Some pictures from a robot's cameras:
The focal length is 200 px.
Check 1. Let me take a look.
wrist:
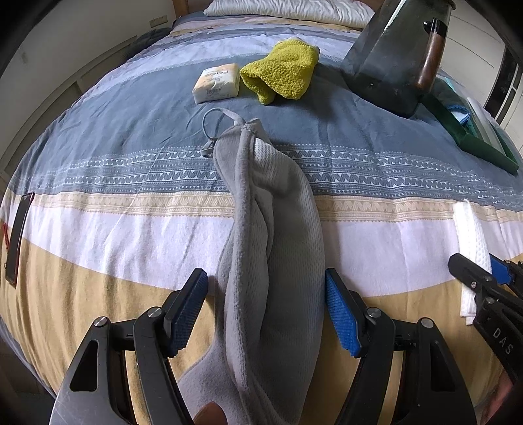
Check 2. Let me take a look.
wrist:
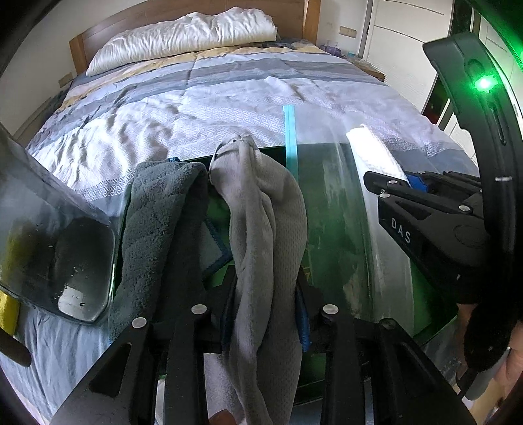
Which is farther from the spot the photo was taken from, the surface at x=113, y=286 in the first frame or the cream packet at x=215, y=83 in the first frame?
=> The cream packet at x=215, y=83 in the first frame.
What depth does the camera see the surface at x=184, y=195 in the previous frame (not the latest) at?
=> 146 millimetres.
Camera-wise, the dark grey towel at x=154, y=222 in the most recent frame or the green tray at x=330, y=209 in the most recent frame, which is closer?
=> The dark grey towel.
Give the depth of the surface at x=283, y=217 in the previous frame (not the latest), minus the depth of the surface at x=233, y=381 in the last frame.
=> 44 millimetres.
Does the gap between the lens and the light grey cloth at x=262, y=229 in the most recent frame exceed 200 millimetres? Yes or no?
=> No.
